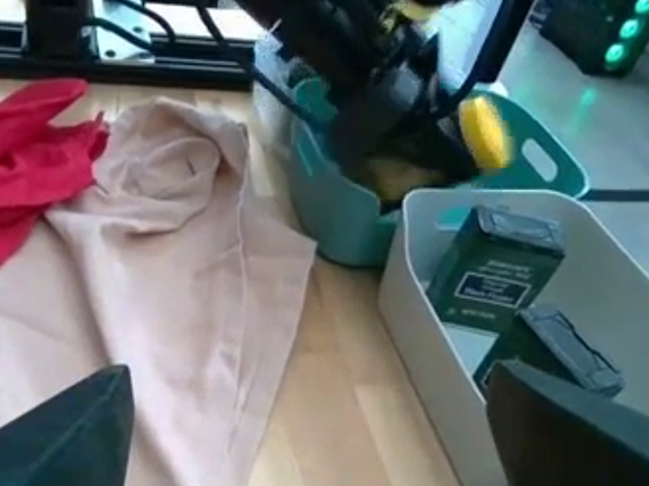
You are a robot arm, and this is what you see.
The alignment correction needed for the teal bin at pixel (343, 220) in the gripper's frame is 0.049 m right and 0.054 m down.
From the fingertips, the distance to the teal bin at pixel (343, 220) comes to 0.331 m.
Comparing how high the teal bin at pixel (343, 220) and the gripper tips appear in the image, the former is higher.
